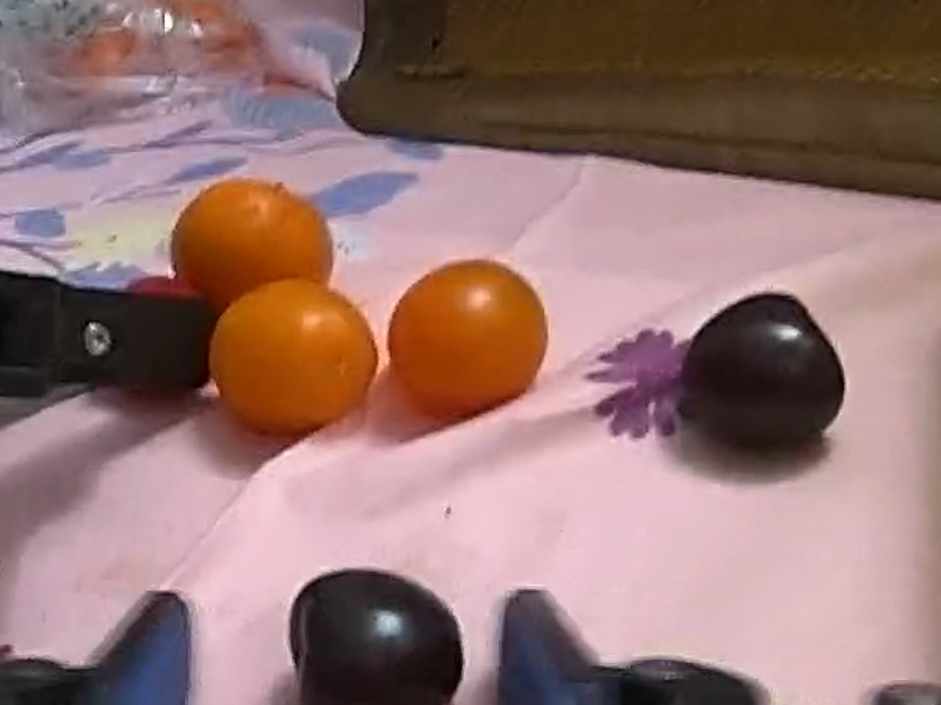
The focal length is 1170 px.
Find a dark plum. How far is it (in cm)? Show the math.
Location: (370, 641)
Opposite edges: (296, 667), (460, 644)
Span in the image = √((460 - 296)² + (667 - 644)²) = 166 px
Real span ≈ 2.3 cm
Depth = focal length × real span / span in the image = 1170 × 2.3 / 166 = 16.2 cm
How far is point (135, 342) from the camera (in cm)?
20.1
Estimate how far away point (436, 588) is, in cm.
18.5
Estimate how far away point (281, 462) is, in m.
0.214
